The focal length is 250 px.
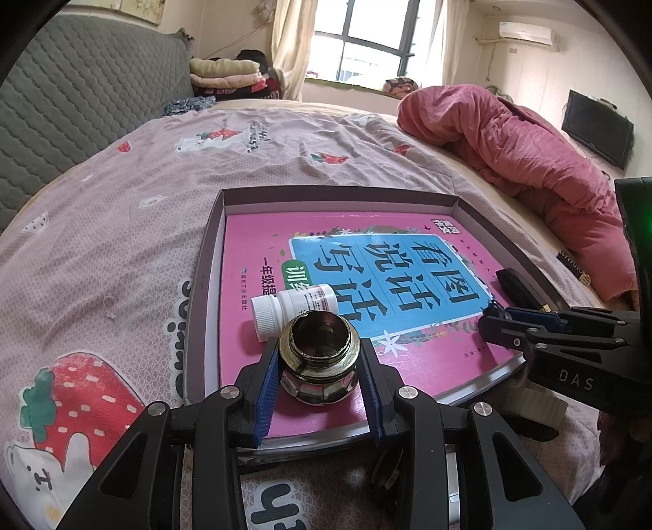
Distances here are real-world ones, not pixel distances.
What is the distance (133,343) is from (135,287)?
0.051 metres

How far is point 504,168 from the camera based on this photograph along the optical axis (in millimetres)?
546

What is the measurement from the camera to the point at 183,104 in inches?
35.03

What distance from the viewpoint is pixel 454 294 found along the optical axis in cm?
19.4

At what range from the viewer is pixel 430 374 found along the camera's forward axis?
0.137m

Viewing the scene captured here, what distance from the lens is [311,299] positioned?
0.137 meters

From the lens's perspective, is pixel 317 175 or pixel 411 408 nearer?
pixel 411 408

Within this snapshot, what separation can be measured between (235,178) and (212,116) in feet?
1.706

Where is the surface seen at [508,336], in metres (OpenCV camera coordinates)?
(0.128, 0.038, 0.135)

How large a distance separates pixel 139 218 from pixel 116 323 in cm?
13.6

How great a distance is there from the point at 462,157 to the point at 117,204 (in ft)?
3.359

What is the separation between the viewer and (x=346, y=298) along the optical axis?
177 mm

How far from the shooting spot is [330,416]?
115 mm

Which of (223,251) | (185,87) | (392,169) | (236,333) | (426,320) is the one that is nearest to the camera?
(236,333)

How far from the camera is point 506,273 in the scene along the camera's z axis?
7.84 inches

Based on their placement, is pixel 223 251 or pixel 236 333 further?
pixel 223 251

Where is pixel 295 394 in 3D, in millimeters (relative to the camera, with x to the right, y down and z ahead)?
(-13, 54, 110)

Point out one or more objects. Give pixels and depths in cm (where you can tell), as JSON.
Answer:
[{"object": "pink book", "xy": [253, 245], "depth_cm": 21.0}, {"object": "small glass jar", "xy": [318, 338]}, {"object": "shallow grey box", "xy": [338, 194], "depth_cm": 26.4}, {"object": "white pill bottle", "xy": [294, 306], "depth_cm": 13.4}]
